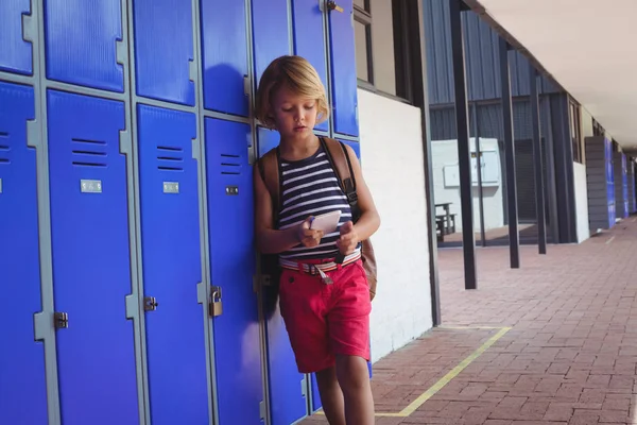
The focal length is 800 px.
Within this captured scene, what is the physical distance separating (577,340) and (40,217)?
4373 millimetres

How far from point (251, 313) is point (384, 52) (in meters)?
3.41

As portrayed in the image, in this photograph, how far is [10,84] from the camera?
222cm

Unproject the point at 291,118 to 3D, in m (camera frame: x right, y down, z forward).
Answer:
(-0.11, -0.38, 3.24)

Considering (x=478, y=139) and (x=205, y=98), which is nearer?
(x=205, y=98)

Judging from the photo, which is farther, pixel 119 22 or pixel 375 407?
pixel 375 407

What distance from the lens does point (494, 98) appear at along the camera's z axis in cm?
1620

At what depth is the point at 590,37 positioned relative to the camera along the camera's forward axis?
10805 millimetres

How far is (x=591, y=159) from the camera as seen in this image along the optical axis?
19984 millimetres

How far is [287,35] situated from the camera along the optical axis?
3.76 meters

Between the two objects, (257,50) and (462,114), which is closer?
(257,50)

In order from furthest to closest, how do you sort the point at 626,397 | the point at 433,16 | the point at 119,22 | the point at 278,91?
the point at 433,16, the point at 626,397, the point at 278,91, the point at 119,22

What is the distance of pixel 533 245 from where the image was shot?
16.6 metres

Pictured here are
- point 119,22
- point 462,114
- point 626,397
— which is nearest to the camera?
point 119,22

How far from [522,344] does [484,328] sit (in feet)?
2.62

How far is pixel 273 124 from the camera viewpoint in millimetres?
3398

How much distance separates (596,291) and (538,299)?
2.79 ft

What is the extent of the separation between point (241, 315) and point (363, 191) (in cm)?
73

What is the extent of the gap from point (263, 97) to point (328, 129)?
0.80 meters

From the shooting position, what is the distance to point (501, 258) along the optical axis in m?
13.6

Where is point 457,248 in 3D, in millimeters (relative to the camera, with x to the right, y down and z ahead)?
(2968, 762, 17062)

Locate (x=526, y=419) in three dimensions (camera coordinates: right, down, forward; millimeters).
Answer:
(959, 954, 3680)

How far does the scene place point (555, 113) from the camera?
16.6m
